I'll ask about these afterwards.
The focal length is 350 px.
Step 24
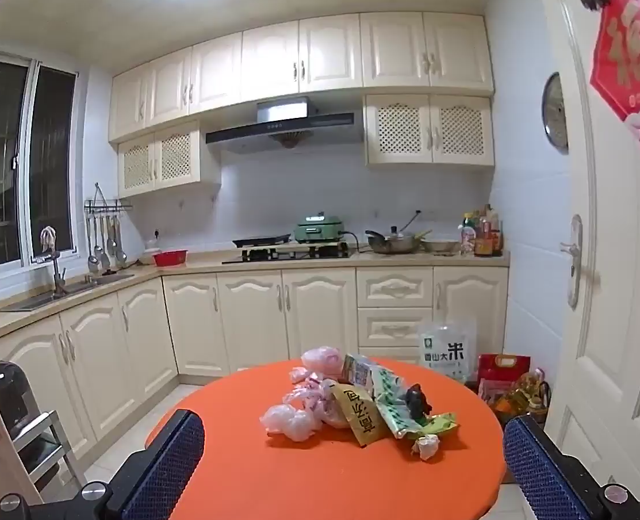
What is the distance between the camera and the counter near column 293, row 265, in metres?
2.03 meters

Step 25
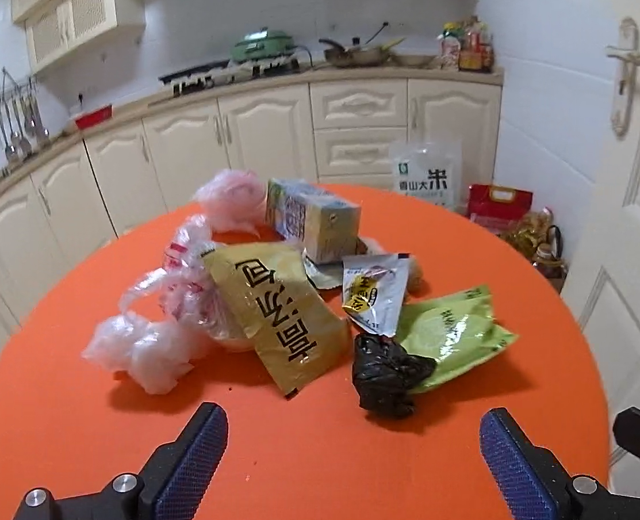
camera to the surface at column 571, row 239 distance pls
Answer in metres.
0.92 meters

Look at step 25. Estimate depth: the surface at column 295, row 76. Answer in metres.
1.44 meters

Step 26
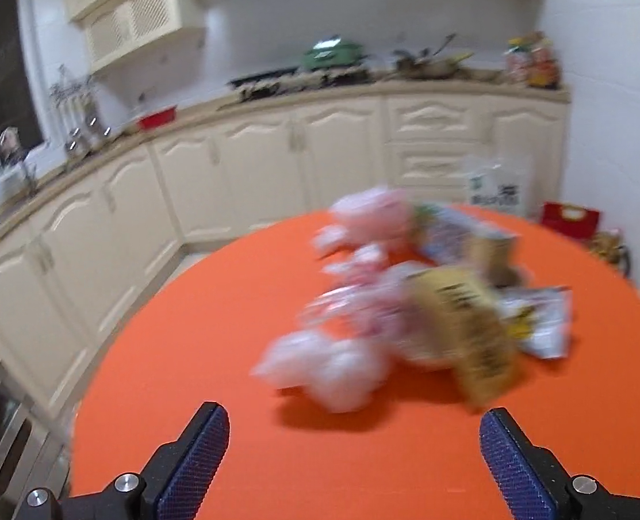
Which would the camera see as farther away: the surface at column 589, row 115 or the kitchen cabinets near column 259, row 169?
the kitchen cabinets near column 259, row 169

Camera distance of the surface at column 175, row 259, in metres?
1.78 meters

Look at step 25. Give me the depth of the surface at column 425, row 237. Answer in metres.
0.34 meters

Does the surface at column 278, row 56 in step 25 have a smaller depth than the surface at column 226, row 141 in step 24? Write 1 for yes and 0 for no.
1

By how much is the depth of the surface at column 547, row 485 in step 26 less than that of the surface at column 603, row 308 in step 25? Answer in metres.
0.51 meters

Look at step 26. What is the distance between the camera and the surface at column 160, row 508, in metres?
0.06 meters

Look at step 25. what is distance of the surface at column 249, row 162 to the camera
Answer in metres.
1.69 meters

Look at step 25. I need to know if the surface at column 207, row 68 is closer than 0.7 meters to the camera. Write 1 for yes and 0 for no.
0

